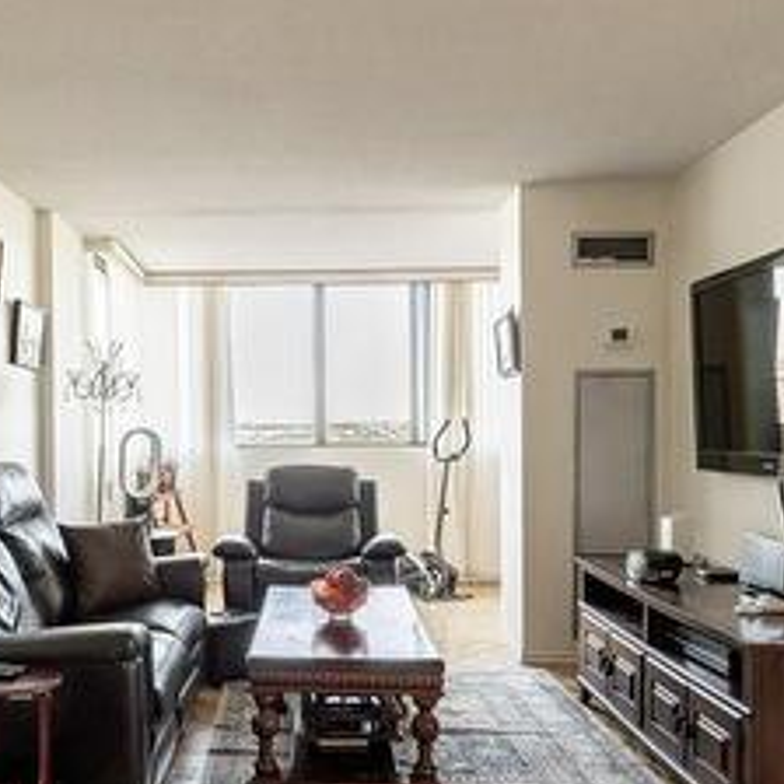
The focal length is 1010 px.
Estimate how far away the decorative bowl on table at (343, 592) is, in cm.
361.9
